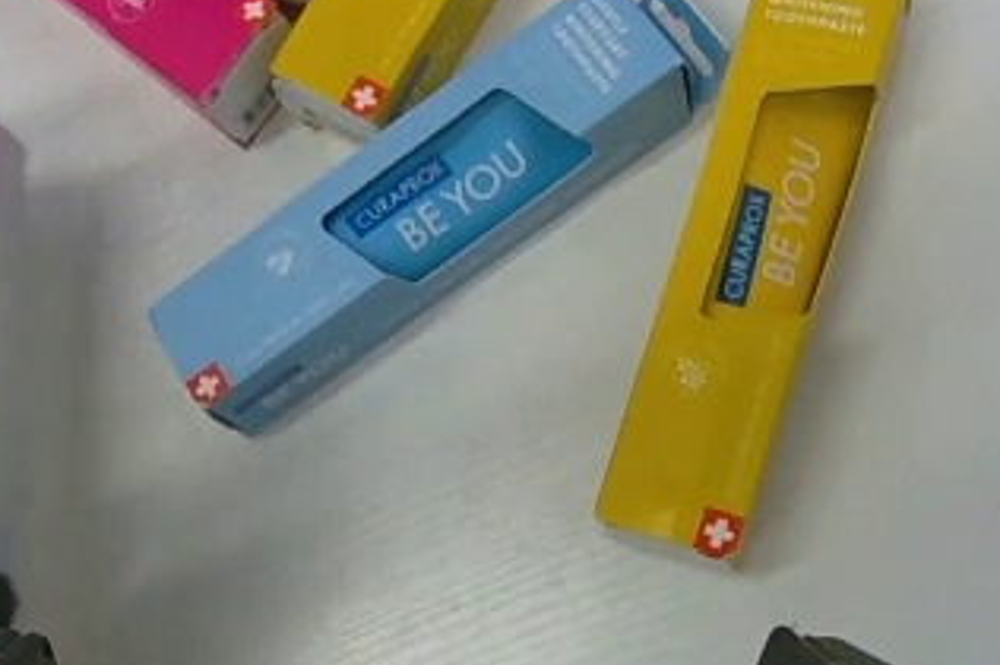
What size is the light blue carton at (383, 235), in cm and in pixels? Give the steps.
Physical size ≈ 17.0 cm
Opposite edges: (185, 378), (694, 12)
Size in the image = √((694 - 185)² + (378 - 12)²) = 627 px
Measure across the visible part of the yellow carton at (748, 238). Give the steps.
Physical size ≈ 3.8 cm
Opposite edges: (687, 219), (826, 262)
Size in the image = √((826 - 687)² + (262 - 219)²) = 145 px
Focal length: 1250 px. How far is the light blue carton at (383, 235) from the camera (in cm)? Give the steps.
Distance = focal length · physical size / size in the image = 1250 · 17.0 / 627 = 33.9 cm
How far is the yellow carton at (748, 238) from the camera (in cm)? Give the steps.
Distance = focal length · physical size / size in the image = 1250 · 3.8 / 145 = 32.8 cm
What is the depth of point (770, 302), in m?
0.308
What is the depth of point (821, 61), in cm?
30.7
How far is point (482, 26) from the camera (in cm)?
37.0
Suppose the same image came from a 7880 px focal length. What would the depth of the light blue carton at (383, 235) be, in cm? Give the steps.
Distance = focal length · physical size / size in the image = 7880 · 17.0 / 627 = 213.7 cm
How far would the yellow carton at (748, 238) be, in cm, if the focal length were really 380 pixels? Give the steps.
Distance = focal length · physical size / size in the image = 380 · 3.8 / 145 = 10.0 cm
